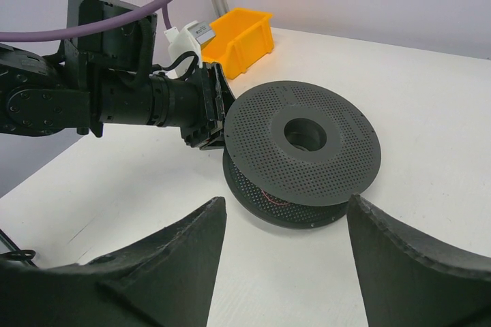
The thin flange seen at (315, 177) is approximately 19.6 centimeters in width.
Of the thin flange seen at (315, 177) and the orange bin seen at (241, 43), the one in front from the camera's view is the thin flange.
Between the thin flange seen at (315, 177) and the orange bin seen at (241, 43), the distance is 39.8 centimeters.
